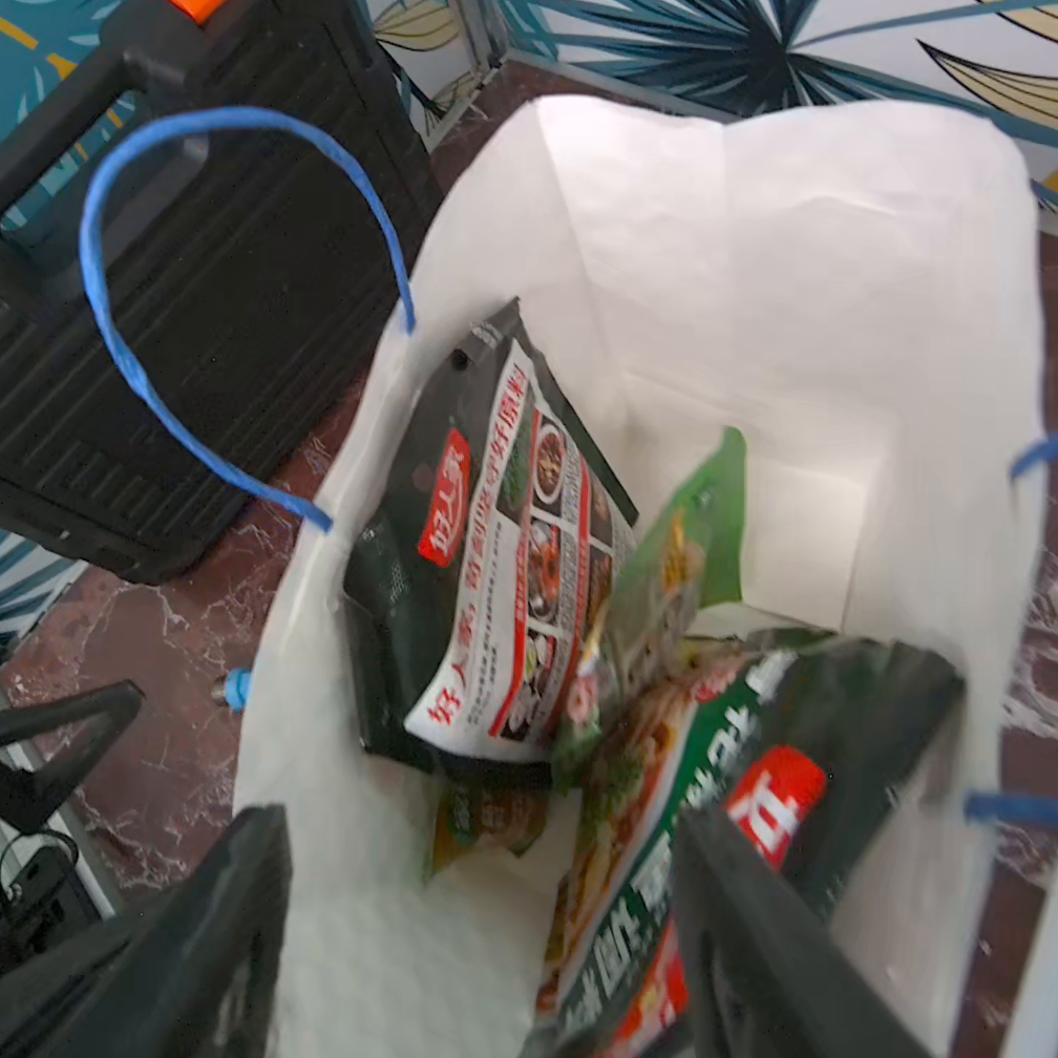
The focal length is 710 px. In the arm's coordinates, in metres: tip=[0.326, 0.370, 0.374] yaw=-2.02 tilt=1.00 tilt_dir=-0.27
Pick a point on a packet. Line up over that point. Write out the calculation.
Packet: pixel (495, 540)
Spot straight below the gripper: (617, 857)
Offset right in the image ~ -0.044 m
Offset up in the image ~ 0.113 m
Image right, in the arm's axes = (cos(yaw), sin(yaw)) = (cos(-2.02), sin(-2.02)) = (-0.434, -0.901)
Image up, in the arm's axes = (-sin(yaw), cos(yaw)) = (0.901, -0.434)
Move = offset right * image right + offset up * image up = -0.044 * (-0.434, -0.901) + 0.113 * (0.901, -0.434) = (0.121, -0.009) m
Target = tip + move = (0.326, 0.370) + (0.121, -0.009) = (0.447, 0.361) m
Length of the move = sqrt(0.121**2 + (-0.009)**2) = 0.121 m
Lined up already (within 0.02 m)? 0.121 >= 0.02, so no
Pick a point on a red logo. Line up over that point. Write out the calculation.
Red logo: pixel (453, 473)
Spot straight below the gripper: (617, 857)
Offset right in the image ~ -0.048 m
Offset up in the image ~ 0.123 m
Image right, in the arm's axes = (cos(yaw), sin(yaw)) = (cos(-2.02), sin(-2.02)) = (-0.434, -0.901)
Image up, in the arm's axes = (-sin(yaw), cos(yaw)) = (0.901, -0.434)
Move = offset right * image right + offset up * image up = -0.048 * (-0.434, -0.901) + 0.123 * (0.901, -0.434) = (0.132, -0.010) m
Target = tip + move = (0.326, 0.370) + (0.132, -0.010) = (0.458, 0.360) m
Length of the move = sqrt(0.132**2 + (-0.010)**2) = 0.132 m
Lined up already (within 0.02 m)? 0.132 >= 0.02, so no
